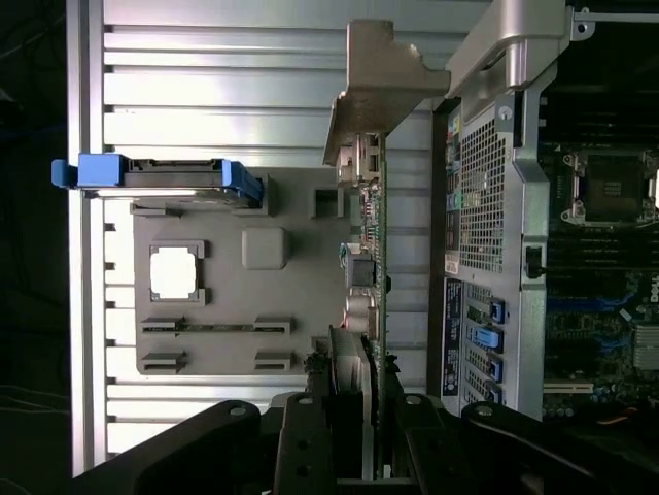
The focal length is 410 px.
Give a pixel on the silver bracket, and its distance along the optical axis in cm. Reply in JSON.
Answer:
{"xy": [387, 83], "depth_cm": 9.1}

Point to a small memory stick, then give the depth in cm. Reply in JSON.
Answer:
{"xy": [211, 328], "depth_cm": 39.9}

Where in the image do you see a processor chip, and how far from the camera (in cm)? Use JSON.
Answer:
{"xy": [172, 274], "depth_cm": 39.5}

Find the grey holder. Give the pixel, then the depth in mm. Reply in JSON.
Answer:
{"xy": [299, 300], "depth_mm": 415}

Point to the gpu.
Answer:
(376, 267)

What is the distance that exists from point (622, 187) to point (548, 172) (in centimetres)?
7.7

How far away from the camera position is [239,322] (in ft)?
1.359

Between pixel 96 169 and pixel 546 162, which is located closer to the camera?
pixel 96 169

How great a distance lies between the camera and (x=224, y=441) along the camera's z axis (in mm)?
92

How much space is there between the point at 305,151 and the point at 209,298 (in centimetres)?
17.9

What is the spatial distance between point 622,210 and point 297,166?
329 millimetres

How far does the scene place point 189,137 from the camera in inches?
16.25

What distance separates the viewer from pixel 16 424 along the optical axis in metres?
1.290

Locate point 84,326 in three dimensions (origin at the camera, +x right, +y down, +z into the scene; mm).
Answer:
(-255, 77, 420)

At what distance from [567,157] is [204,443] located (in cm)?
43.0

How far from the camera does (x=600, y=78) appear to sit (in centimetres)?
36.6

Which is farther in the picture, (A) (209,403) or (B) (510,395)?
(A) (209,403)

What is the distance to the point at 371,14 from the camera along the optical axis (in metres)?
0.406

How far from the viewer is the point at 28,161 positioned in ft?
4.076

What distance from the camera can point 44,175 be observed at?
124.3 centimetres

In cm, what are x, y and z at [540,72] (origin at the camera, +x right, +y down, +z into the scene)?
(13.2, -11.2, 24.9)

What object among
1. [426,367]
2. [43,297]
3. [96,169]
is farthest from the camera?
[43,297]
